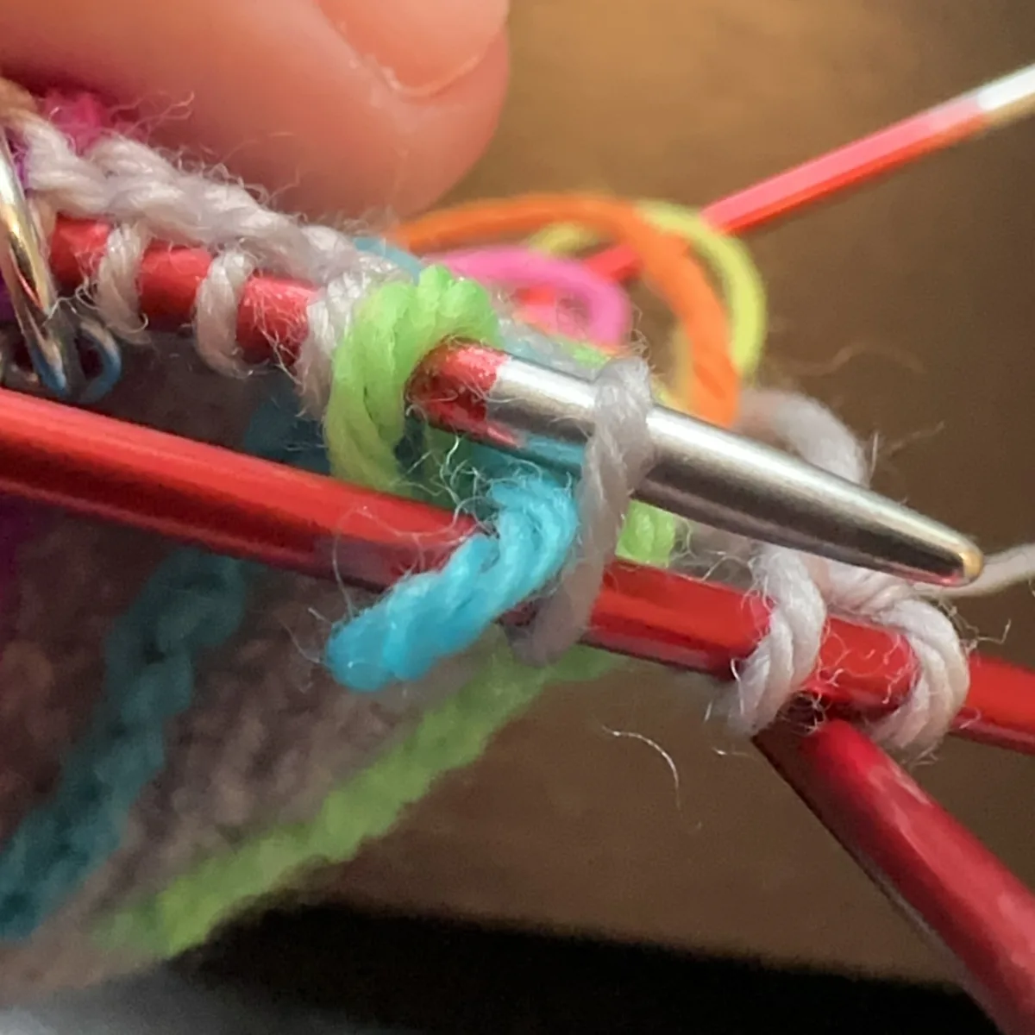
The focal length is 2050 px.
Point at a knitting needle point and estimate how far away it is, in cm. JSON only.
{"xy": [689, 470], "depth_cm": 5.9}
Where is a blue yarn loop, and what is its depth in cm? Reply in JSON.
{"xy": [479, 562], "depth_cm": 5.9}
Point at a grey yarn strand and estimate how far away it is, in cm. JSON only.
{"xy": [597, 508], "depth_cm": 5.9}
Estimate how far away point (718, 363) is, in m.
0.073
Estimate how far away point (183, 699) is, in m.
0.067
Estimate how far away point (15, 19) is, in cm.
6.2
